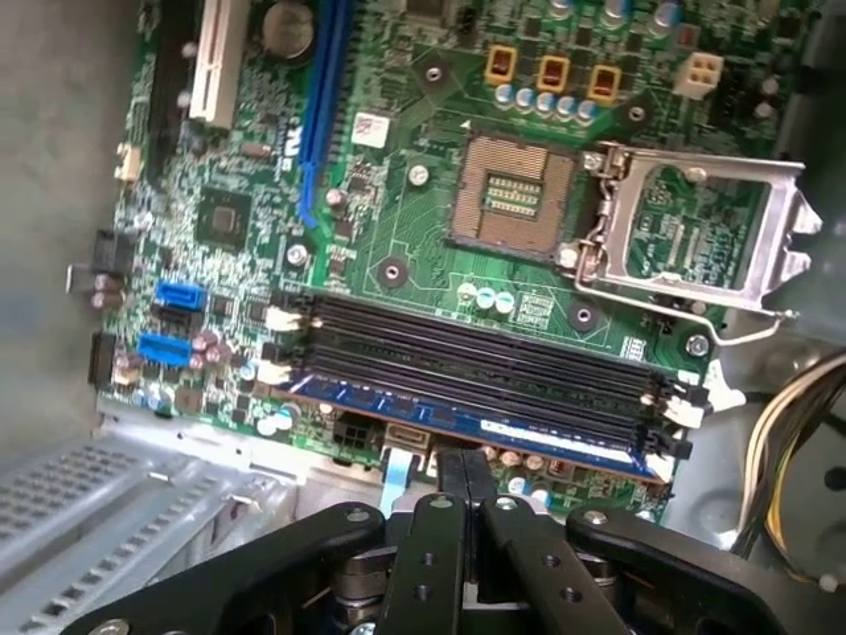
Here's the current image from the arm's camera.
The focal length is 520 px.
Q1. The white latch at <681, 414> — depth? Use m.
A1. 0.184

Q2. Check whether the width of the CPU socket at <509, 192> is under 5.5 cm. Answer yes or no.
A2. yes

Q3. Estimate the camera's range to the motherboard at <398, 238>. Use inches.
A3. 8.0

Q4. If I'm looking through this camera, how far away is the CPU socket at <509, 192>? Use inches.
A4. 7.7

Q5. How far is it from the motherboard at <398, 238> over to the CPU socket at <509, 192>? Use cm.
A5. 4.6

